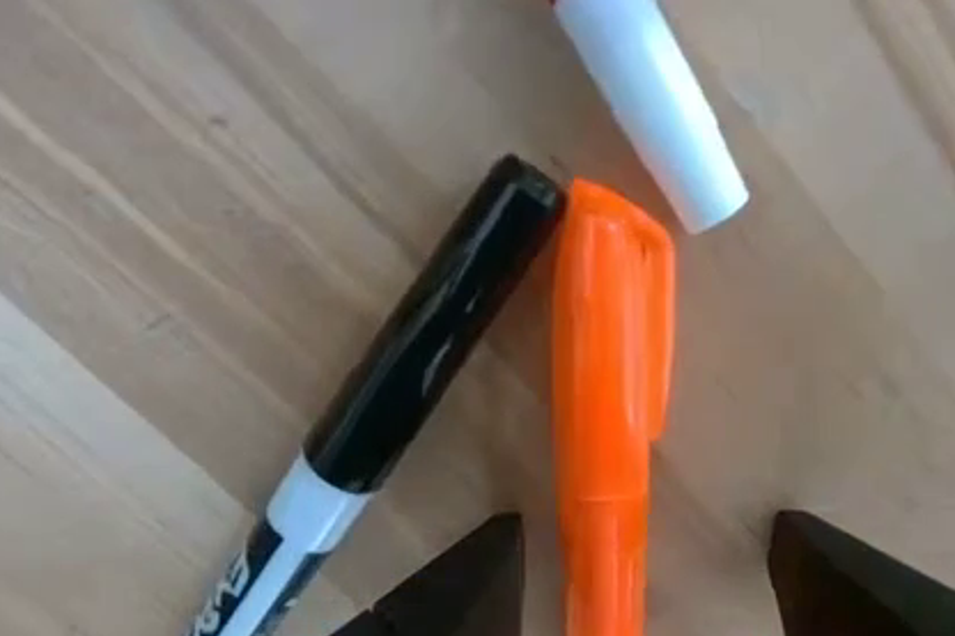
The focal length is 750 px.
What left-right and up-down translation of the end effector aligns it with the orange highlighter @ [609, 460], leaving depth alone? Tell me briefly. Move the gripper 0.8cm to the left and 1.6cm up.
Determine the lateral and vertical displacement of the end effector required to align it with the black-capped pen @ [391, 414] in the tool frame. Tell me briefly. Slide 3.5cm to the left and 2.2cm up.
The white pen @ [641, 104], left or right of the fingertips, and how much? Tell me briefly. 0.4cm to the left, more or less.
